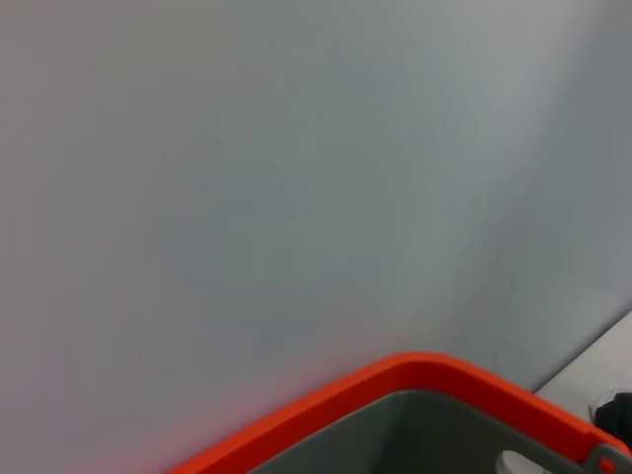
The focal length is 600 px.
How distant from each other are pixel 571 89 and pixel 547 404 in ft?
0.743

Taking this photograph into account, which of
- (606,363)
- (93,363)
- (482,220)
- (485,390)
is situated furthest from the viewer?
(606,363)

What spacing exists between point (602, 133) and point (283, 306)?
34.8cm

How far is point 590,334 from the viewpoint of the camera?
68.3 cm

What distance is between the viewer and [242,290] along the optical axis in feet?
0.916

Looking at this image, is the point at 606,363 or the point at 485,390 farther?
the point at 606,363

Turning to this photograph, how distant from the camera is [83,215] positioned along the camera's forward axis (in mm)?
212

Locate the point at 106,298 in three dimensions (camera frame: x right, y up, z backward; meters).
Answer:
(-0.078, -0.022, -0.231)

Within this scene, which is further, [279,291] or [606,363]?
[606,363]

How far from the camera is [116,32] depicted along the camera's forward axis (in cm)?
19.7

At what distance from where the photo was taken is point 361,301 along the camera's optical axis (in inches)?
13.80

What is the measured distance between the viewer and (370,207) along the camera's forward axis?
0.323 metres

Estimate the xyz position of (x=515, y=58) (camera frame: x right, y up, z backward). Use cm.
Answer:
(12.5, 11.1, -36.9)

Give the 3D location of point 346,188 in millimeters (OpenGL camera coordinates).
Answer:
(18, 27, -303)

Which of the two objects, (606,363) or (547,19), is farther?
(606,363)

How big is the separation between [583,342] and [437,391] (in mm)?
372

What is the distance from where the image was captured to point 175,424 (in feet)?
0.924

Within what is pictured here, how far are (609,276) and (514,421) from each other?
37.4 centimetres

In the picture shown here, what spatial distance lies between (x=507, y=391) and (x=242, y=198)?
201 millimetres

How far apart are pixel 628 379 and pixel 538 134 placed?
14.71 inches

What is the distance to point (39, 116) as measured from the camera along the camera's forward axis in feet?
0.622

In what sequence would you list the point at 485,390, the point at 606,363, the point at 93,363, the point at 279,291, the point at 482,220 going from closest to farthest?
1. the point at 93,363
2. the point at 279,291
3. the point at 485,390
4. the point at 482,220
5. the point at 606,363

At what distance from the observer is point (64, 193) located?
8.05 inches
